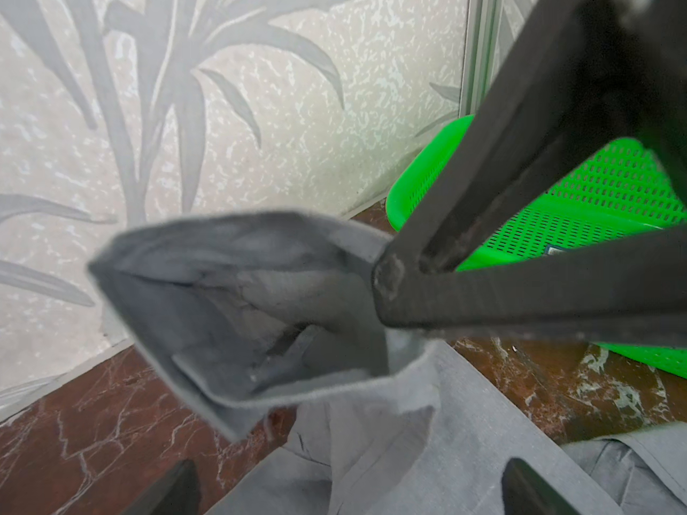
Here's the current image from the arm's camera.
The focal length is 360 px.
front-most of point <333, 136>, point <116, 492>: point <116, 492>
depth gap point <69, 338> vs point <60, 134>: 7.8 centimeters
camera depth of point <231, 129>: 41.5 centimeters
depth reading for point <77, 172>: 34.7 centimeters
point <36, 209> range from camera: 34.0 centimeters
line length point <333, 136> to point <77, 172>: 29.3 centimeters
